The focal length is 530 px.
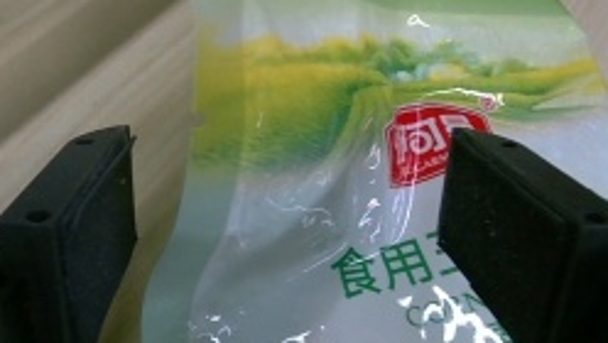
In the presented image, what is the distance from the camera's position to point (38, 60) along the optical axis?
0.122 m

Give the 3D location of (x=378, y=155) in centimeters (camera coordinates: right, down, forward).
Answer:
(1.7, -0.4, 12.4)

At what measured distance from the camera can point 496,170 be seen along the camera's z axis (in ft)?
0.298

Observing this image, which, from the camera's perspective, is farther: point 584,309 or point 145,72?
point 145,72

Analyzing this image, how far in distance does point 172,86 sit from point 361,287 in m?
0.068

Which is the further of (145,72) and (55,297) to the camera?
(145,72)

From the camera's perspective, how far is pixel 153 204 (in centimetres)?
12.6

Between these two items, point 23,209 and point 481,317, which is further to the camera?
point 481,317

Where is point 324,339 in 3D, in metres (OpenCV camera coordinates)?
(0.004, 0.034, 0.110)

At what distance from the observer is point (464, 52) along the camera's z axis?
14.2 centimetres

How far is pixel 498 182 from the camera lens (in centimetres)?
9.0

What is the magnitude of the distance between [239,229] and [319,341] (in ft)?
0.100

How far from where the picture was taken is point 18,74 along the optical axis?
0.119m

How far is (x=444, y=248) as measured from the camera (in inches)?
4.79

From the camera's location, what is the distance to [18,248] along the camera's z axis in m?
0.066

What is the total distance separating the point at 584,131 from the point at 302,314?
94 millimetres

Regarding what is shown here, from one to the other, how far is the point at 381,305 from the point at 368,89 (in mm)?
49

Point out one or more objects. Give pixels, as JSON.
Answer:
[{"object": "bag", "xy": [322, 77]}]
